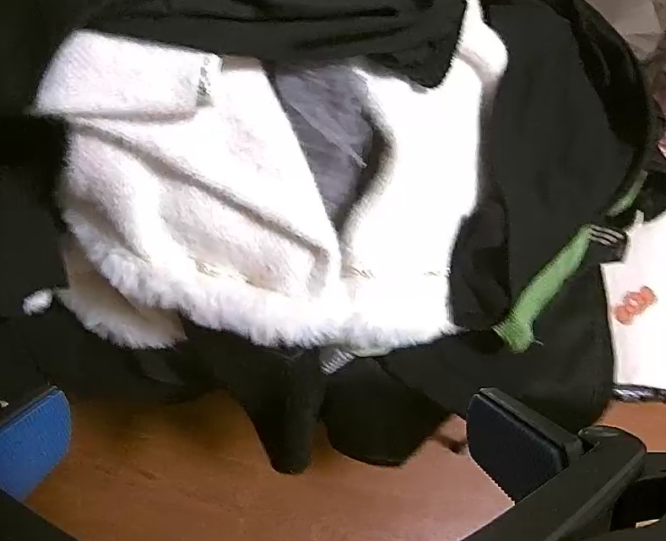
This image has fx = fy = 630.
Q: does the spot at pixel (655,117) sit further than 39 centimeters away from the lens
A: Yes
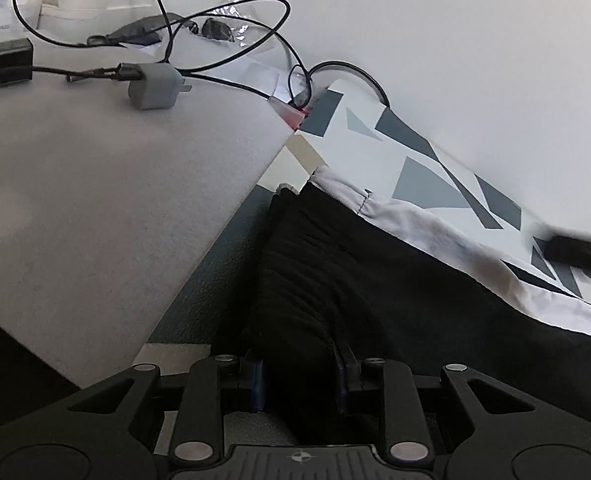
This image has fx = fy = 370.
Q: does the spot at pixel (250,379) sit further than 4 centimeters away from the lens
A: Yes
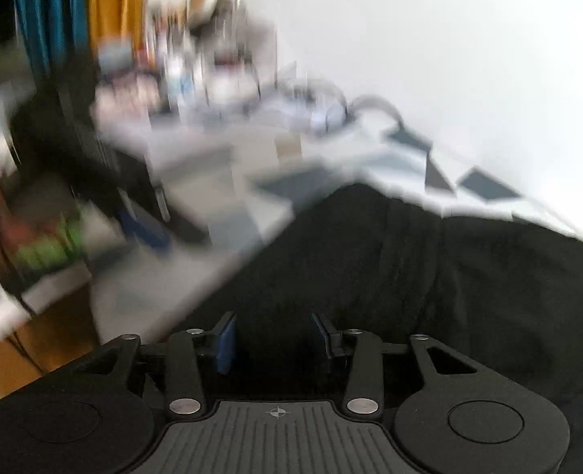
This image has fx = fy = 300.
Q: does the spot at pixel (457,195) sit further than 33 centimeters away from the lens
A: Yes
